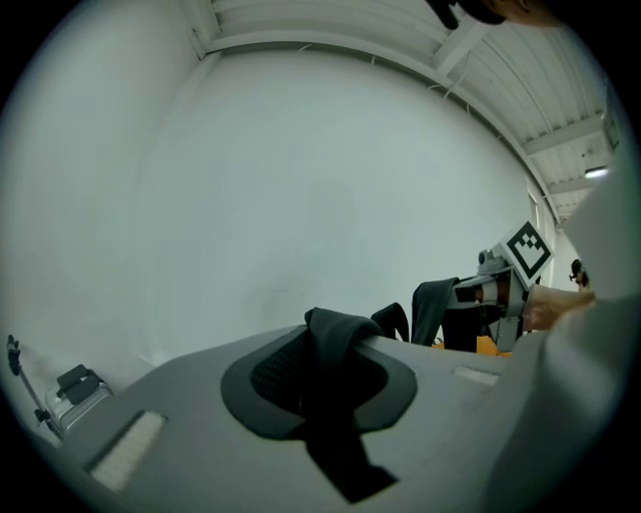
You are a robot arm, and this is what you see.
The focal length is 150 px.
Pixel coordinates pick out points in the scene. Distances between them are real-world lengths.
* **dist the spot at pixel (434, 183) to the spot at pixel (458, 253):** 47.2 cm.
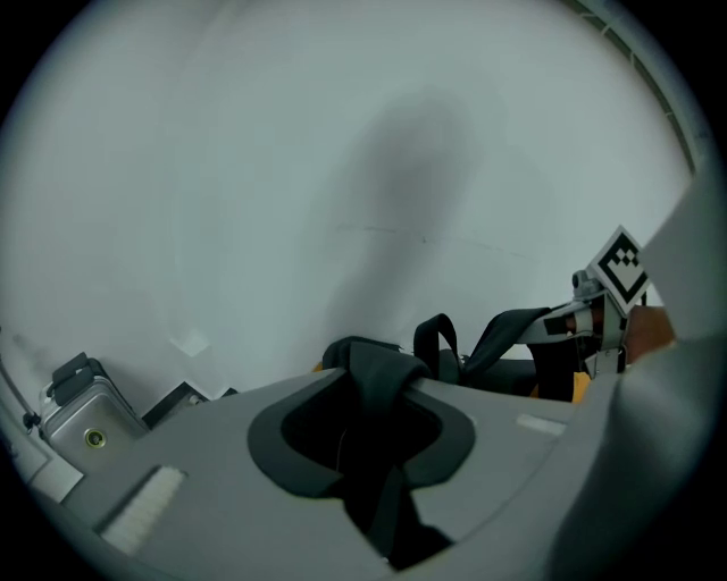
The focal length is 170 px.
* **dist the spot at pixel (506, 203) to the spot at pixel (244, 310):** 80.2 cm.
